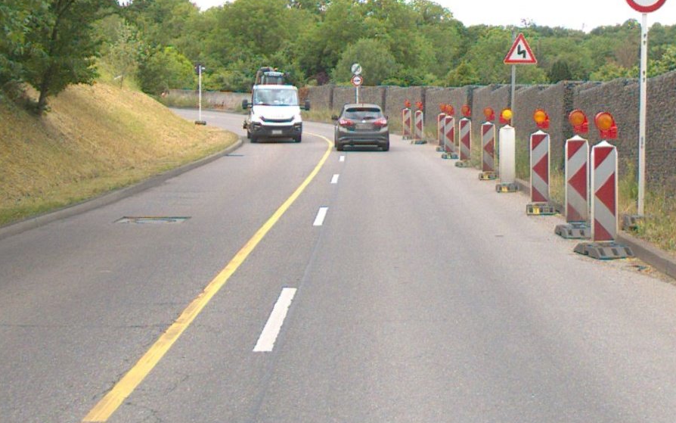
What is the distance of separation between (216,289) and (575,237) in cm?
587

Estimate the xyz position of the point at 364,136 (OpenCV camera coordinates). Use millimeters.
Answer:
(861, -2351, 40068)

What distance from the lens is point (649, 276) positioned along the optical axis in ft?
38.8

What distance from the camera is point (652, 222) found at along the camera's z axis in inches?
560

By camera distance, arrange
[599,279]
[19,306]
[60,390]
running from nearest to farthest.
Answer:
[60,390], [19,306], [599,279]

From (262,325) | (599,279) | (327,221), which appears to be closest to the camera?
(262,325)

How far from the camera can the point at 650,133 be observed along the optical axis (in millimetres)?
17533

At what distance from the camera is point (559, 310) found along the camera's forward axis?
9.81 m

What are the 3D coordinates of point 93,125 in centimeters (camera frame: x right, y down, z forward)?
(-650, -218, 3287)

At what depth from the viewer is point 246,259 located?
13240 millimetres

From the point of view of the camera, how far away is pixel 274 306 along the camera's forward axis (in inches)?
400

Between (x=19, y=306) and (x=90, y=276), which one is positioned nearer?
(x=19, y=306)

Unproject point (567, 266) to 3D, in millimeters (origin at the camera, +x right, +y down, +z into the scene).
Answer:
(2354, 543, 12496)

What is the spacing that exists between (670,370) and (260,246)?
759 cm

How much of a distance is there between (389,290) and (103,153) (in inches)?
787

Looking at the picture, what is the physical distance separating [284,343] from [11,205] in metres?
10.8

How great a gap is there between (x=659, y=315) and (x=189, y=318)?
3682 mm

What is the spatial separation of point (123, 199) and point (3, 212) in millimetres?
5101

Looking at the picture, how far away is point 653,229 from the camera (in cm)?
1389

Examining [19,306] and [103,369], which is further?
[19,306]

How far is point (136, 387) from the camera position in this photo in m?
7.16

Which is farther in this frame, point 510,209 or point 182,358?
point 510,209

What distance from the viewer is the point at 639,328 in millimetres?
9137
